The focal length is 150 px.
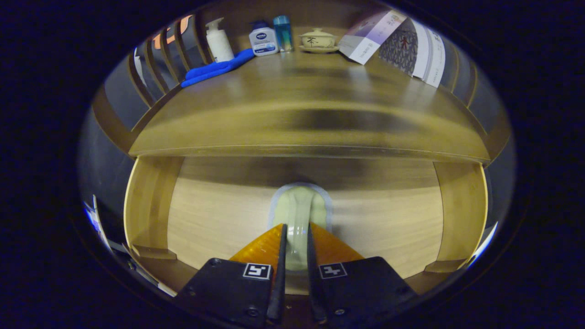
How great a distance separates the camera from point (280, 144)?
3.32 inches

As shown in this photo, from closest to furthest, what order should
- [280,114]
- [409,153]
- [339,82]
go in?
[409,153], [280,114], [339,82]

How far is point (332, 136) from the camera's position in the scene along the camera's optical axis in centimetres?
8.5

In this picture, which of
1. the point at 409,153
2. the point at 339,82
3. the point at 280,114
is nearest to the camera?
the point at 409,153

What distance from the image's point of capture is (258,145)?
0.085 meters

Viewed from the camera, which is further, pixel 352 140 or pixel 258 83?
pixel 258 83

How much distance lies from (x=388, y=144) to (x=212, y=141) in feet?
0.390

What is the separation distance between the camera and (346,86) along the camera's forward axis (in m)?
0.118

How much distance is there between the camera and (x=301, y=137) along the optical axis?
86 millimetres

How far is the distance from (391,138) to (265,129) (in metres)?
0.084

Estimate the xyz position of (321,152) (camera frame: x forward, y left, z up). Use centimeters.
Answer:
(8.5, -1.5, 0.9)

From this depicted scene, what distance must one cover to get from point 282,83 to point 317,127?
0.083 meters

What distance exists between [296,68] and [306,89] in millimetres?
78

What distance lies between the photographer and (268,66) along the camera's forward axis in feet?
0.567

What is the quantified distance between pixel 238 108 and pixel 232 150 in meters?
0.048

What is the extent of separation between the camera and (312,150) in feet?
0.277

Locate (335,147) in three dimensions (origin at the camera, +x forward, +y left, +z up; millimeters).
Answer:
(82, -22, 12)

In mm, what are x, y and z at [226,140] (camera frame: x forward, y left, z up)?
(90, 47, 20)

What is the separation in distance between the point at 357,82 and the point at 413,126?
0.272 feet

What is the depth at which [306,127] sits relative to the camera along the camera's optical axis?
0.090 metres

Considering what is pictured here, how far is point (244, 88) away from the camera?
130 mm

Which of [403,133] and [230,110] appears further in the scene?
[230,110]
